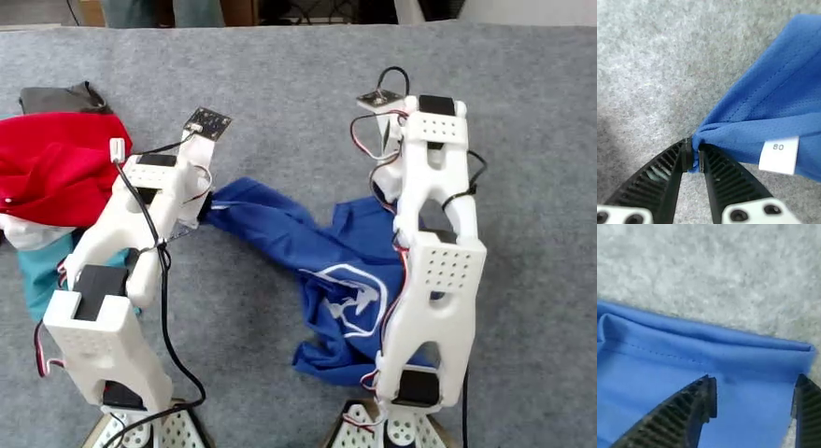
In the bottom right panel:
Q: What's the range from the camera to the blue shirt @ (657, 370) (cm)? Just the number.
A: 14
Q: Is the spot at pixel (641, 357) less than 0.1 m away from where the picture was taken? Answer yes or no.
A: No.
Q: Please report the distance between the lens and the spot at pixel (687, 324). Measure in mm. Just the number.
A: 120
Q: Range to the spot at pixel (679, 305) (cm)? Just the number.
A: 12
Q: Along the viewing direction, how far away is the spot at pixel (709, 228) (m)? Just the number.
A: 0.10
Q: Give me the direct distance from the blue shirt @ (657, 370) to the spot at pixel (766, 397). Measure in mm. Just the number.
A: 51
